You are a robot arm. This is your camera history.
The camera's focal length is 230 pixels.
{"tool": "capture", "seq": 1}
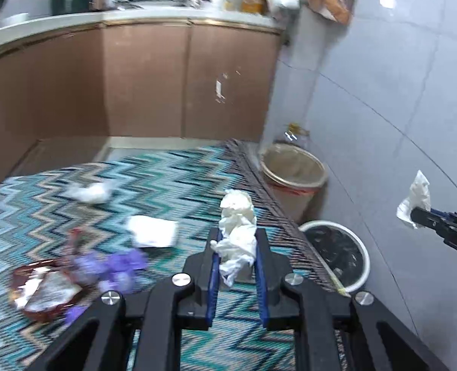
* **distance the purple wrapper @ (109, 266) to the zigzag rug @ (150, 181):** 21.0 cm.
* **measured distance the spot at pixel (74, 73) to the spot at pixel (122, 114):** 44.8 cm.
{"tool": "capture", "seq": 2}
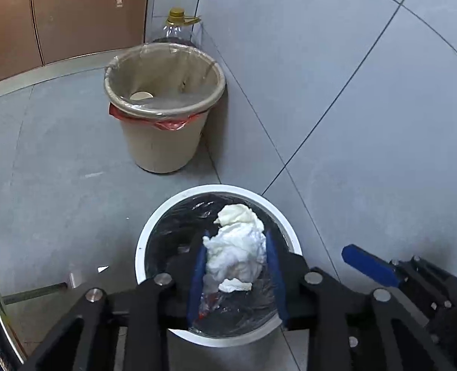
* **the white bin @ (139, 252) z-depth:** 28.9 cm.
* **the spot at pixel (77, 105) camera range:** 68.0 cm.
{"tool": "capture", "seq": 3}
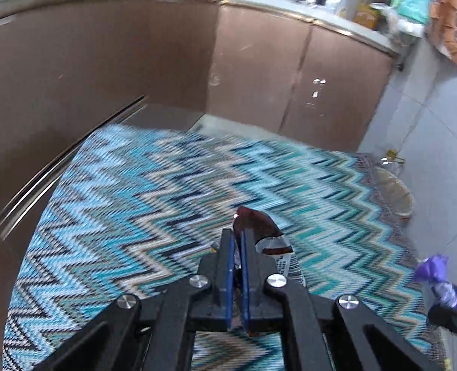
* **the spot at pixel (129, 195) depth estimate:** 30.3 cm.
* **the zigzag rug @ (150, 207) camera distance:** 29.7 cm.
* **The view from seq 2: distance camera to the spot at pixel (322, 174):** 29.7 cm.
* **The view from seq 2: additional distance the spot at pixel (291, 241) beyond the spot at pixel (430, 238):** 18.5 cm.
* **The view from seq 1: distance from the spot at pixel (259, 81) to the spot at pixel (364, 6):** 66.3 cm.
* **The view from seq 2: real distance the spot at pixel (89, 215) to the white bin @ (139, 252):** 34.5 cm.
